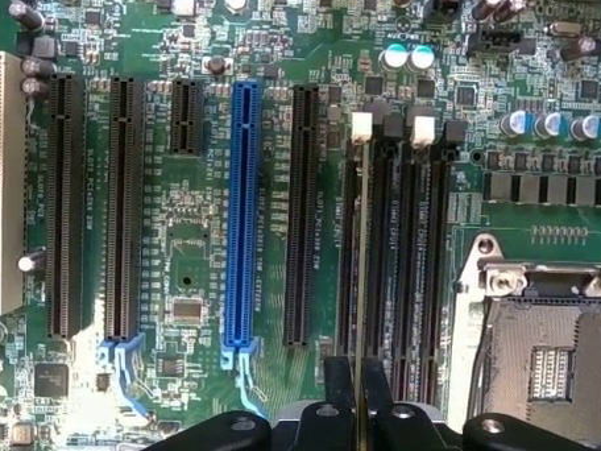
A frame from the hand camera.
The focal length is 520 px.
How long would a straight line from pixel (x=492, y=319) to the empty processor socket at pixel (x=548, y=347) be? roughly 2.4 centimeters
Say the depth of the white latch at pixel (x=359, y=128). roughly 16.7 centimeters
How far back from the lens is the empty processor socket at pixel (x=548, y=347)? roughly 19.0 centimeters
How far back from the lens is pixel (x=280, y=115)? roughly 18.4 centimeters
